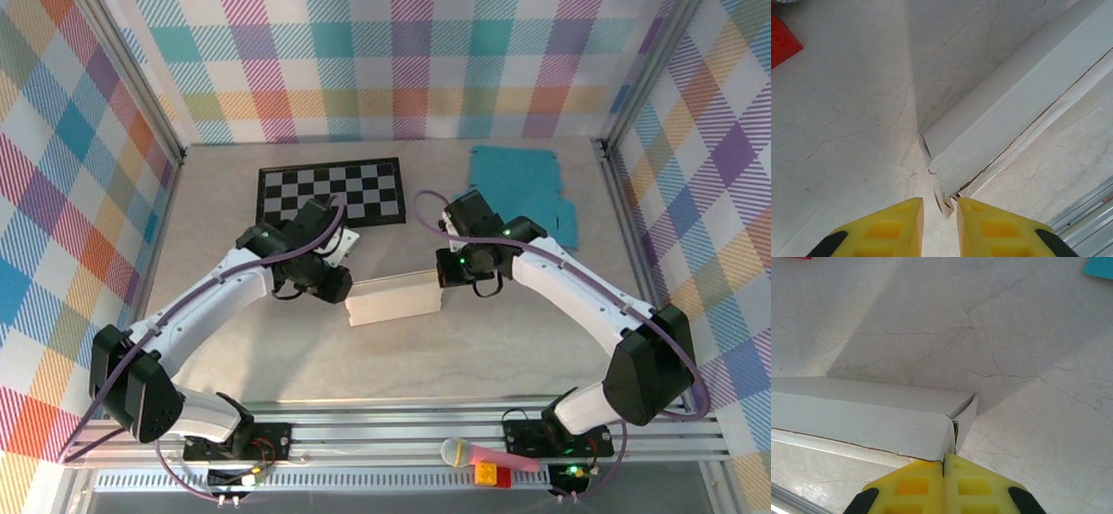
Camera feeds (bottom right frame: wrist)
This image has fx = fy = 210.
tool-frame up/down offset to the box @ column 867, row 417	up by 0.9 cm
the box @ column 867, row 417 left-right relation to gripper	left
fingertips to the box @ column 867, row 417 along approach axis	2.3 cm
